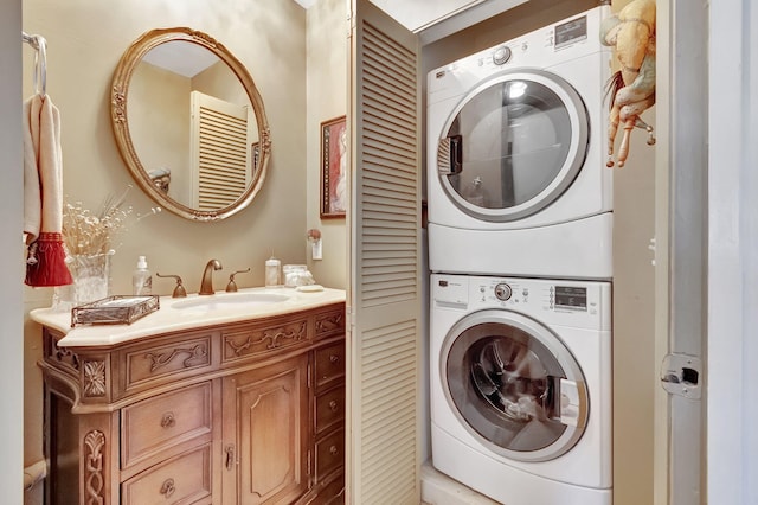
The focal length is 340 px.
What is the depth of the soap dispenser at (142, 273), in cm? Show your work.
Endpoints: (142, 255), (142, 295)
Real size ≈ 16.5 cm
Size in the image = 295 - 255 = 40 px
Distance from the camera = focal length × real size / size in the image = 340 × 16.5 / 40 = 140.2 cm
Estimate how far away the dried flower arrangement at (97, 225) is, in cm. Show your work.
Endpoints: (128, 187), (68, 255)
Real size ≈ 33.6 cm
Size in the image = √((128 - 68)² + (255 - 187)²) = 91 px
Distance from the camera = focal length × real size / size in the image = 340 × 33.6 / 91 = 125.5 cm
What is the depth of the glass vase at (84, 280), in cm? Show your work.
Endpoints: (53, 288), (109, 288)
Real size ≈ 19.7 cm
Size in the image = 109 - 53 = 56 px
Distance from the camera = focal length × real size / size in the image = 340 × 19.7 / 56 = 119.6 cm
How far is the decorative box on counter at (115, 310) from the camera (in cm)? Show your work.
Endpoints: (71, 312), (159, 308)
Real size ≈ 25.2 cm
Size in the image = √((159 - 71)² + (312 - 308)²) = 88 px
Distance from the camera = focal length × real size / size in the image = 340 × 25.2 / 88 = 97.4 cm
